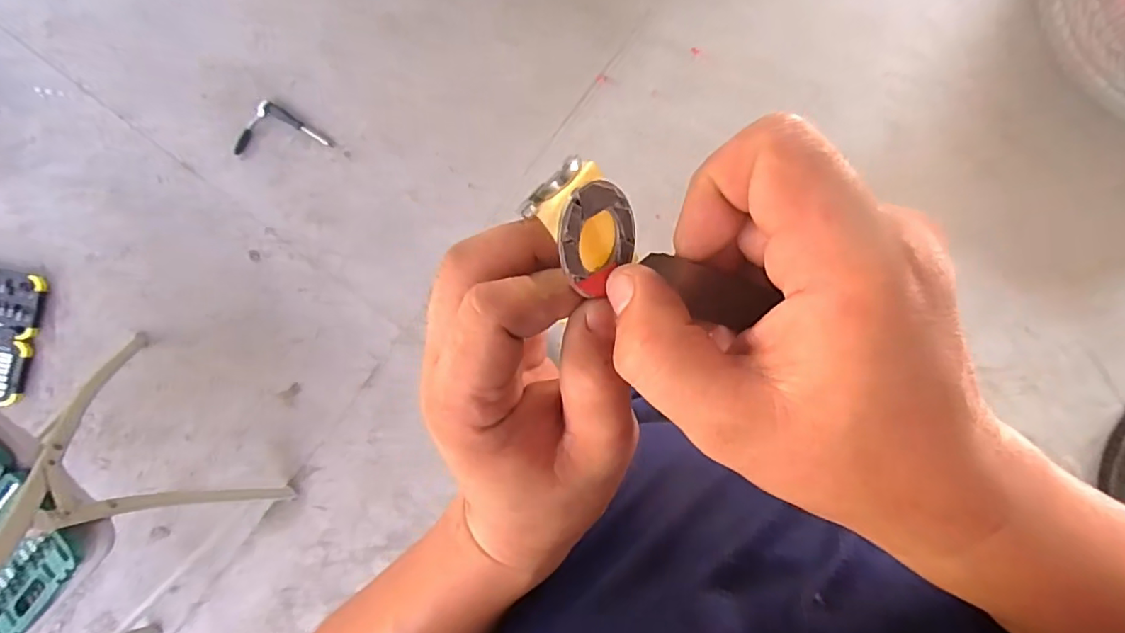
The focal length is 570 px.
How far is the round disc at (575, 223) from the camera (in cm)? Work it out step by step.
Edges: (597, 179), (597, 298)
Physical span ≈ 3.9 cm
Span in the image = 298 - 179 = 119 px
Depth = focal length × physical span / span in the image = 570 × 3.9 / 119 = 18.7 cm
